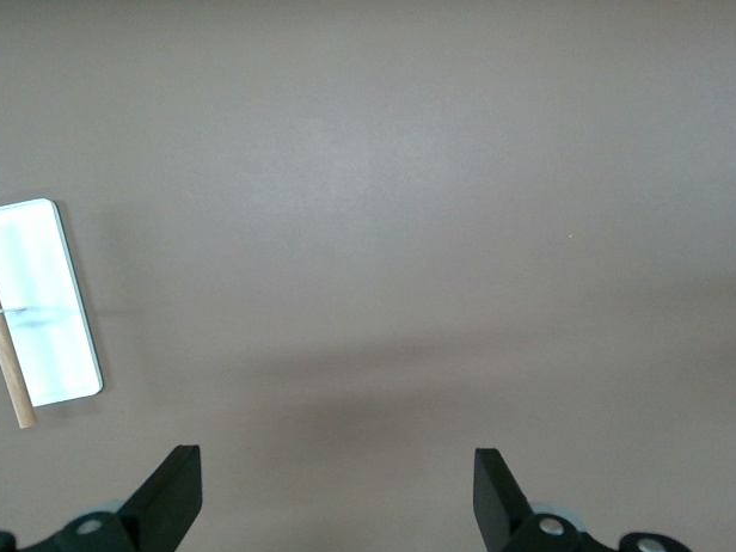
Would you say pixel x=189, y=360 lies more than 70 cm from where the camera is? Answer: No
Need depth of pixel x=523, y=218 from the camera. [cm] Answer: 54.9 cm
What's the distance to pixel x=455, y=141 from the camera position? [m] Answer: 0.537 m
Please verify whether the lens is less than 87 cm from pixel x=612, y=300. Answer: Yes
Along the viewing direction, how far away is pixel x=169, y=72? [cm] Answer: 52.2 cm
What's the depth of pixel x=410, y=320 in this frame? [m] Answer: 0.561 m
